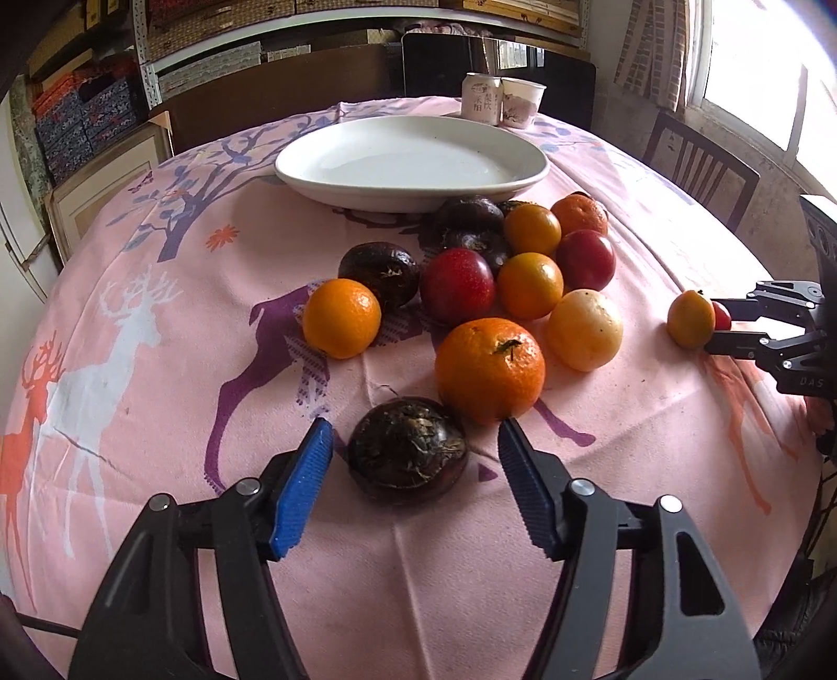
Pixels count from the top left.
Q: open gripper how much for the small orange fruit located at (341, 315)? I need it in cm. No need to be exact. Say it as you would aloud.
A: three centimetres
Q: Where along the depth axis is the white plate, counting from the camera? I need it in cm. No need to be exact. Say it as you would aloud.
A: twenty-nine centimetres
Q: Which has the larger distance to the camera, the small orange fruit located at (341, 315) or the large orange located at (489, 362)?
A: the small orange fruit
